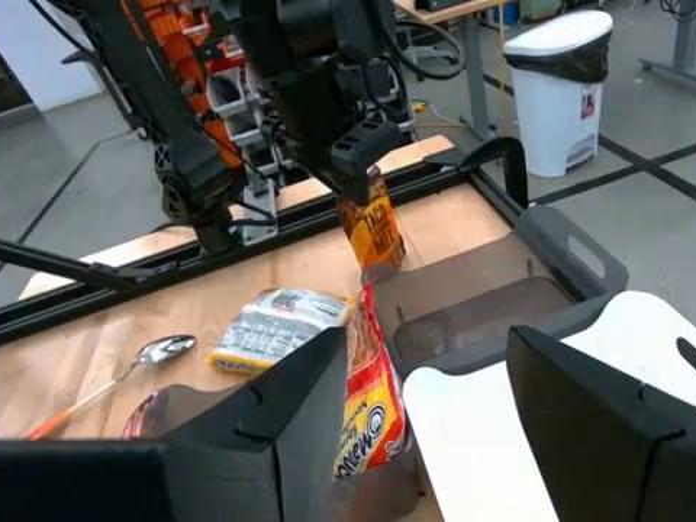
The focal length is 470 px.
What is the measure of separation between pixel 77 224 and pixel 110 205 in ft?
0.776

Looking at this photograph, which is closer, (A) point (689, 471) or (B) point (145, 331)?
(A) point (689, 471)

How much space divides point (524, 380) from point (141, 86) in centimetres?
56.0

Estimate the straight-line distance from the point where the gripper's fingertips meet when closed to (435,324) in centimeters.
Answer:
37.5

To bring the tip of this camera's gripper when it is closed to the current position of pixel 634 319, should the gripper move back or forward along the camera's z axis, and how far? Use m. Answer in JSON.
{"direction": "forward", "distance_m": 0.221}

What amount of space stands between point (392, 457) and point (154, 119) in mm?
466

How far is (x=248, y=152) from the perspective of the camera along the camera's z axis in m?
2.264

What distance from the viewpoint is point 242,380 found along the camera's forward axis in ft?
1.601

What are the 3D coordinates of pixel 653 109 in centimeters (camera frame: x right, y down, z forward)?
(165.3, -82.2, 241.2)

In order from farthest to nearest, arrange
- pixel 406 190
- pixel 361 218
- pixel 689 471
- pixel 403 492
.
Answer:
1. pixel 406 190
2. pixel 361 218
3. pixel 403 492
4. pixel 689 471

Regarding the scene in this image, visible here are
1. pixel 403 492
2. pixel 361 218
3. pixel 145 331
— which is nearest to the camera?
pixel 403 492

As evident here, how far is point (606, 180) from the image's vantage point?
6.647ft

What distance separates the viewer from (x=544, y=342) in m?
0.091

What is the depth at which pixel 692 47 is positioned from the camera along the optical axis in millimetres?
2439

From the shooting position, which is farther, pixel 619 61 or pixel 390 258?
pixel 619 61

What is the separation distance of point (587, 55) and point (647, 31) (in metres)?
2.103

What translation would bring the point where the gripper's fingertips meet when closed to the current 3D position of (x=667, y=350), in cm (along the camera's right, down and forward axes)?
(21.0, 4.5, 20.9)

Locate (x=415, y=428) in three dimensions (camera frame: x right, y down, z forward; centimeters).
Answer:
(4.4, 10.8, 29.9)

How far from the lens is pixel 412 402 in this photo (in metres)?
0.316

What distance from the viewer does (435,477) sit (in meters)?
0.270

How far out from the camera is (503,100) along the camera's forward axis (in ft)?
9.600

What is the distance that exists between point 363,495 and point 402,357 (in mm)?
169

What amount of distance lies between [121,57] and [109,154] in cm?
422.5

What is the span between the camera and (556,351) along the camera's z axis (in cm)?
8.6

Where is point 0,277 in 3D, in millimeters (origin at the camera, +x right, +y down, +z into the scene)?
(-2057, 100, 2906)

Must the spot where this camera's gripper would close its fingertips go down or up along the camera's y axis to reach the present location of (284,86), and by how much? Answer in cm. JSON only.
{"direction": "up", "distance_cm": 16.3}
